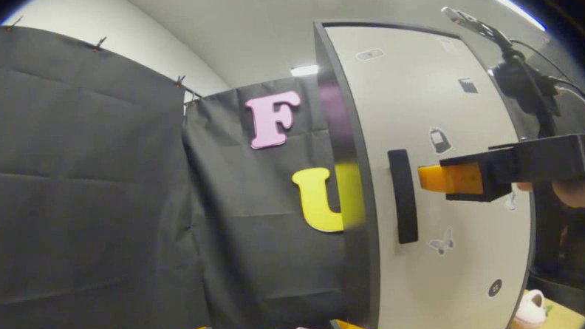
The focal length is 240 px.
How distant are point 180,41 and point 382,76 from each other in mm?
2754

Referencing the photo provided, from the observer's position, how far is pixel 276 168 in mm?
1125

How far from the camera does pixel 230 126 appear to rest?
125.1 cm

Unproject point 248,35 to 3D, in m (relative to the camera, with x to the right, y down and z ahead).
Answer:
(-0.450, -1.780, 2.421)

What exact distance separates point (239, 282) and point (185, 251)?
0.975 ft

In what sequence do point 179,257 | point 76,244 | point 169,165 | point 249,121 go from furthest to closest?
point 249,121, point 169,165, point 179,257, point 76,244

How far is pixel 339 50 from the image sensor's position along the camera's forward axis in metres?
0.417

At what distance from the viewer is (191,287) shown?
82.4 cm

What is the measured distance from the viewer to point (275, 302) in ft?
2.910

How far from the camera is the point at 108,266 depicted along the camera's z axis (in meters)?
0.541

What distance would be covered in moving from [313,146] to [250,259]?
67.0cm

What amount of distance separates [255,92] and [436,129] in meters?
1.157

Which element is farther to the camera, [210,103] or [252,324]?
[210,103]

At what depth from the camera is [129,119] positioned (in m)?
0.844

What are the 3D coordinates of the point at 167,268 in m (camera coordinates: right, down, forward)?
(-0.509, 0.467, 0.776)

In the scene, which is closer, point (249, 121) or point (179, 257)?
point (179, 257)

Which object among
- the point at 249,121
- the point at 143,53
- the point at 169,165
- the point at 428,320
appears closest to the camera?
the point at 428,320

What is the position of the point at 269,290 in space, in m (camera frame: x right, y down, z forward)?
(-0.088, 0.631, 0.903)

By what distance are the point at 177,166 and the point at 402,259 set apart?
1.065 m

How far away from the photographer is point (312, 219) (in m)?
1.000

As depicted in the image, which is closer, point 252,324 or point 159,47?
point 252,324

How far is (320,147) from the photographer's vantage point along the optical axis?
1.146 metres

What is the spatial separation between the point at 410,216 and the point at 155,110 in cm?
119.1
